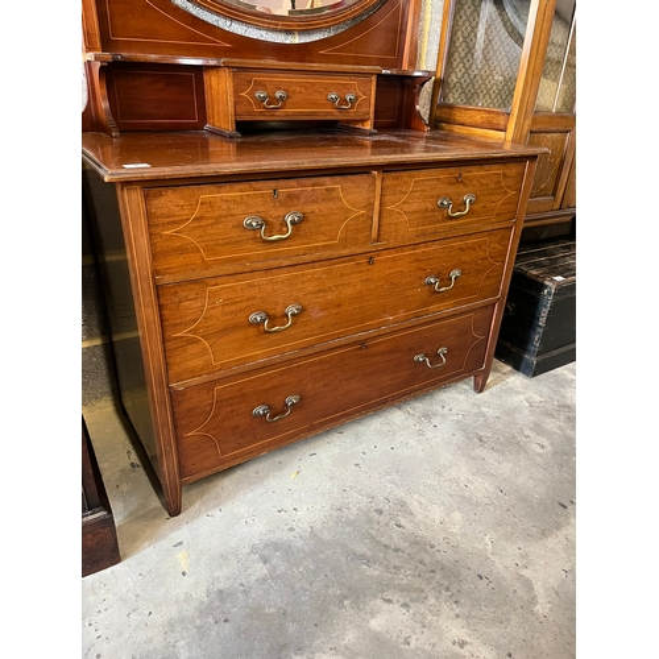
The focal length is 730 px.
- 1.9 m: is the mahogany chest of drawers wider than that?
- nope
- Determine the length of the chest top surface. Answer in a sentence.
- It's about 0.95 m long.
- Which is greater in size, the brass hardware located at (261, 224) or the shelf of chest back? Answer in a sentence.
- The shelf of chest back is bigger in reality.
